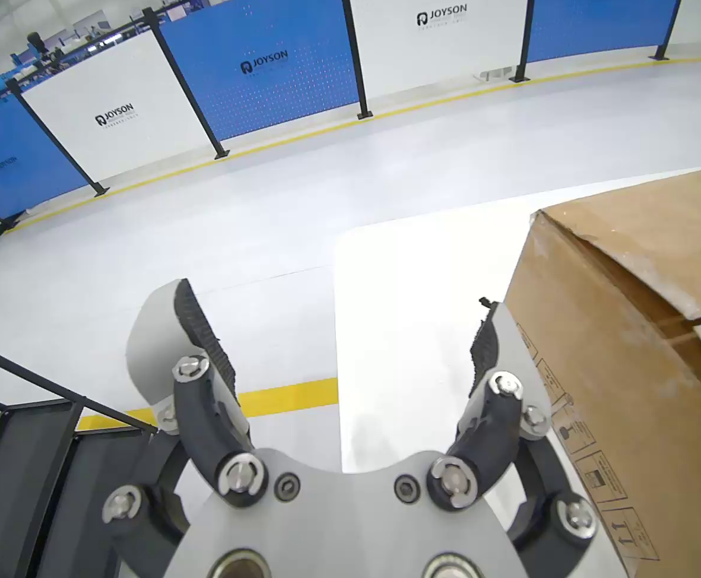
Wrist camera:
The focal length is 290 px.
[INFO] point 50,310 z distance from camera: 1709 mm
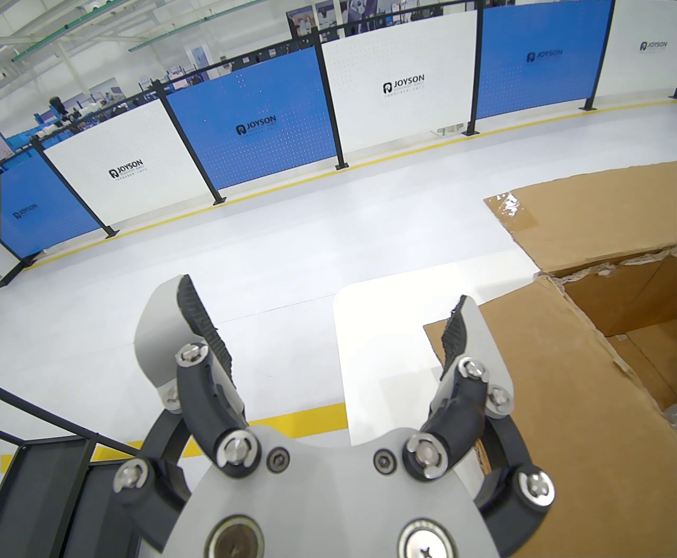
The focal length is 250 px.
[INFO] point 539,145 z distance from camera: 2242 mm
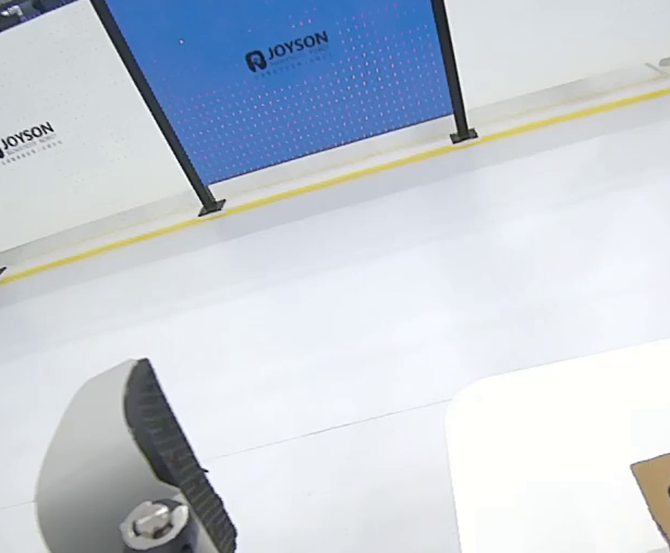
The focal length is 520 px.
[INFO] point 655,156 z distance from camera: 2158 mm
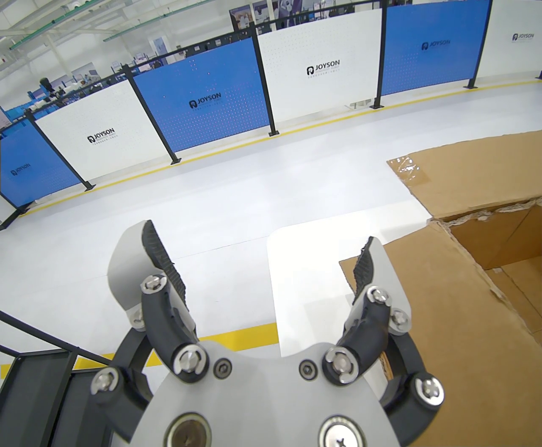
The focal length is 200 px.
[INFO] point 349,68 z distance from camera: 2349 mm
